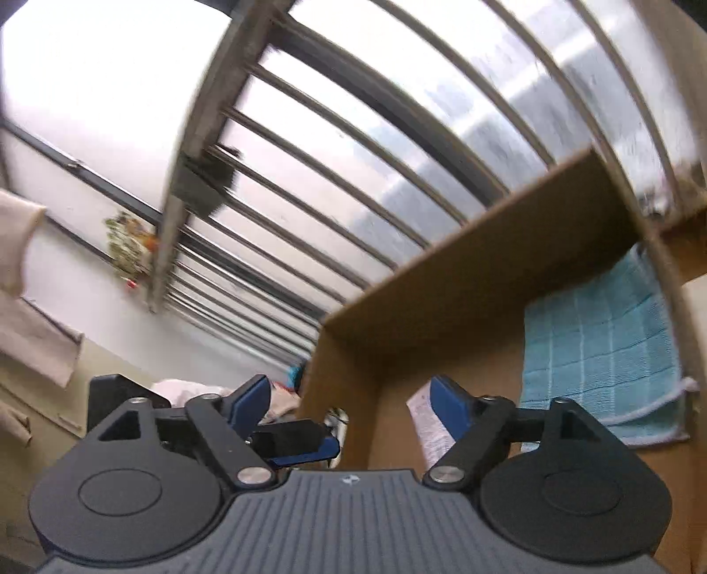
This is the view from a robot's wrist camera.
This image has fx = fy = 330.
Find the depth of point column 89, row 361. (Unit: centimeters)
84.1 centimeters
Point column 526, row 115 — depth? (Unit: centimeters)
45.2 centimeters
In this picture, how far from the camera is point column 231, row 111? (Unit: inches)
21.8 inches
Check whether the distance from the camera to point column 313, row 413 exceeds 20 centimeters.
Yes
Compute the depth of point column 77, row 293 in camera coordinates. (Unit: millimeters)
1161 millimeters
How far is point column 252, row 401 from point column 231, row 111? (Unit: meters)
0.651 meters
